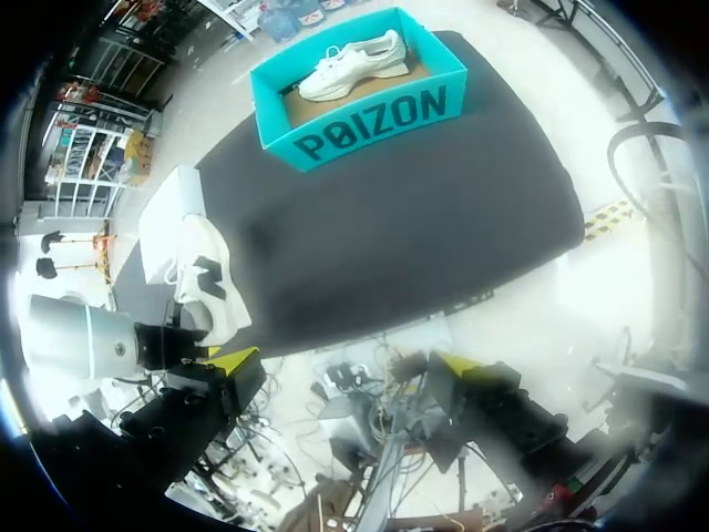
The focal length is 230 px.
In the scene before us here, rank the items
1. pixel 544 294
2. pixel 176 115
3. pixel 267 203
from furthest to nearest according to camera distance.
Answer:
1. pixel 176 115
2. pixel 544 294
3. pixel 267 203

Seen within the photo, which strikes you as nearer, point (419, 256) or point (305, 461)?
point (419, 256)

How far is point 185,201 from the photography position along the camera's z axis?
57.3 centimetres

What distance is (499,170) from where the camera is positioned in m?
0.386

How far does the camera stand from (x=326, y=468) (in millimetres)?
1505

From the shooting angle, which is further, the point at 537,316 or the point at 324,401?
the point at 324,401

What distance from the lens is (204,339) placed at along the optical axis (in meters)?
0.348

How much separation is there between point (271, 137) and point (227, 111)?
1.918 metres

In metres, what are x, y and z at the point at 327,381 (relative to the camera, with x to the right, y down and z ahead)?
(-0.117, 0.656, 1.248)

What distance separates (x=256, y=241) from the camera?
581 millimetres

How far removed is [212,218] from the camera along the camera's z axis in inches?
25.02

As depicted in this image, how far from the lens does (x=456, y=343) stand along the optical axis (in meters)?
1.135

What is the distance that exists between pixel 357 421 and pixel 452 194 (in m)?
1.137

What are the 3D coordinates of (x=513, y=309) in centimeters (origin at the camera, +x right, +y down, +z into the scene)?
(90.1, 22.1, 102.4)

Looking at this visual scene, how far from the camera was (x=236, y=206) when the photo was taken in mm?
599

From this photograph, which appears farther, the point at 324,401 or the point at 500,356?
the point at 324,401

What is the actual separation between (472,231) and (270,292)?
1.618 ft

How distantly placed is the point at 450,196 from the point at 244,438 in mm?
2369

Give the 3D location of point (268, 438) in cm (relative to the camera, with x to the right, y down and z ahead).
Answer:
(-72.9, 156.7, 166.1)

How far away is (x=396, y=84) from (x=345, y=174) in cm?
27.3

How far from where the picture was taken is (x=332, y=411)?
1115 mm

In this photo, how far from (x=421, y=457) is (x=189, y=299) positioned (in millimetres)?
1446

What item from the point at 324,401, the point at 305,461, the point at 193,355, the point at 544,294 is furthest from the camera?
the point at 305,461
